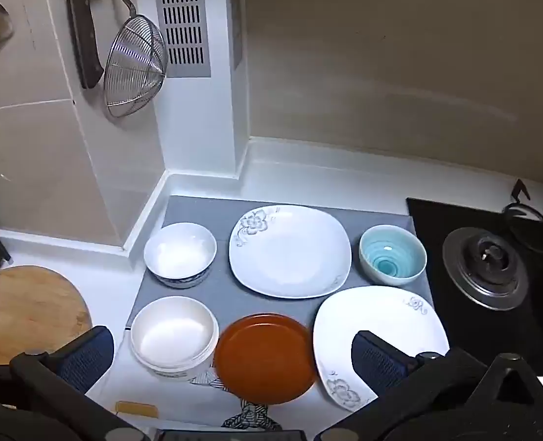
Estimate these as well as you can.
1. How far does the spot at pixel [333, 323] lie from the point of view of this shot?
Approximately 0.531 metres
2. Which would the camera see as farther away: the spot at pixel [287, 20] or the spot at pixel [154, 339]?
The spot at pixel [287, 20]
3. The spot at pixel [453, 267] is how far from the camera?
Approximately 0.635 metres
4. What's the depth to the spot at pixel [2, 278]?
Approximately 0.558 metres
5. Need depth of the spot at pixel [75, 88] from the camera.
Approximately 0.387 metres
